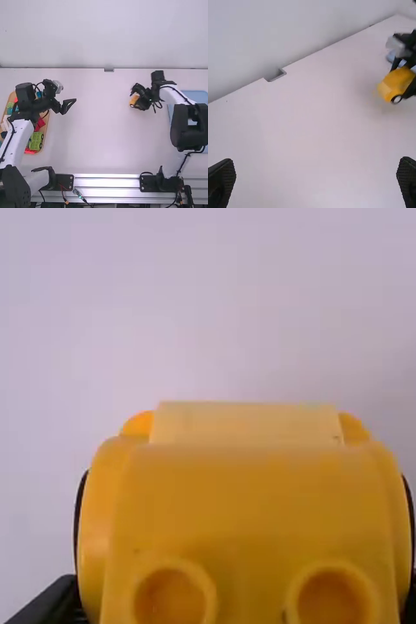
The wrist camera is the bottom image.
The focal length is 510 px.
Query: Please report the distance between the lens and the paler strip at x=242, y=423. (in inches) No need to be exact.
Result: about 4 in
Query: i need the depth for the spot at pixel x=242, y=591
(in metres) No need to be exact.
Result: about 0.06 m
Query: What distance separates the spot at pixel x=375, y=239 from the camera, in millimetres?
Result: about 168 mm
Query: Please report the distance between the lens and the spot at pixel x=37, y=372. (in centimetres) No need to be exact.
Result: about 18 cm
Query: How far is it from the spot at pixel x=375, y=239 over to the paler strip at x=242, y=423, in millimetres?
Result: about 111 mm
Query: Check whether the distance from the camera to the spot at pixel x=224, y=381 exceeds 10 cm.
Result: yep
